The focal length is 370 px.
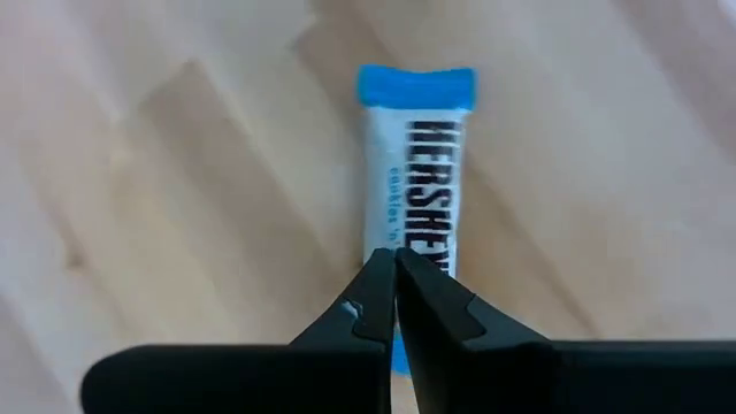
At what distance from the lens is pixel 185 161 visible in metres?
0.14

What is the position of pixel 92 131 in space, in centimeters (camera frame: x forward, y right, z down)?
(14.2, -10.5, -2.8)

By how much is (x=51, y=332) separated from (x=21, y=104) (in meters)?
0.10

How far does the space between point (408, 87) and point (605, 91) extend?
0.179ft

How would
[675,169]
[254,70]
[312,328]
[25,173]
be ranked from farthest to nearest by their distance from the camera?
1. [25,173]
2. [254,70]
3. [675,169]
4. [312,328]

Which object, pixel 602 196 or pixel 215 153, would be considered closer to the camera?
pixel 602 196

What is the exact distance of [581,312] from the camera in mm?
110

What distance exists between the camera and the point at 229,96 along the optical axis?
0.421ft

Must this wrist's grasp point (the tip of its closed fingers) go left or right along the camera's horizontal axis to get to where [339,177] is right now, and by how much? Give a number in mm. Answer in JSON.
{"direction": "left", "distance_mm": 19}

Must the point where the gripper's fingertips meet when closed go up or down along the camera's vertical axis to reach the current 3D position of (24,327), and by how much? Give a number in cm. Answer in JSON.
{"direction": "down", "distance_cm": 3.4}

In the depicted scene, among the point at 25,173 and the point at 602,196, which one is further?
the point at 25,173

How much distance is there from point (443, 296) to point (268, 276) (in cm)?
7.6

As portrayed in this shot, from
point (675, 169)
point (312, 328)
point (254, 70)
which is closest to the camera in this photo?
point (312, 328)

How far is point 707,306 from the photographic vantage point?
0.10 metres

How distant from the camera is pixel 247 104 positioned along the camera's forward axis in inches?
5.00

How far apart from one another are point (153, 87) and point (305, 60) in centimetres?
5.9

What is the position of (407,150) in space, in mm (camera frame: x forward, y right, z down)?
(108, 12, -16)

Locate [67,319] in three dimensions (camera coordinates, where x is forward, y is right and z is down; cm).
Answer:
(15.4, -12.4, 4.7)

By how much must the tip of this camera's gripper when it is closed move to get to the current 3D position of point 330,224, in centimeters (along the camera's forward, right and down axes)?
(1.6, -2.2, -1.2)

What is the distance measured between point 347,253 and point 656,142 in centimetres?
9.4

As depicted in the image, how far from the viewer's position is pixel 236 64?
127 millimetres

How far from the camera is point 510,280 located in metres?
0.11

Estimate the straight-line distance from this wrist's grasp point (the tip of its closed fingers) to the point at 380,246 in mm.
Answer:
10

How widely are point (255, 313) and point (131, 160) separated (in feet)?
0.24

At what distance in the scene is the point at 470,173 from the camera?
11.3cm

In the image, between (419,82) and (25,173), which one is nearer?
(419,82)

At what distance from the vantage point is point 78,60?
0.461ft
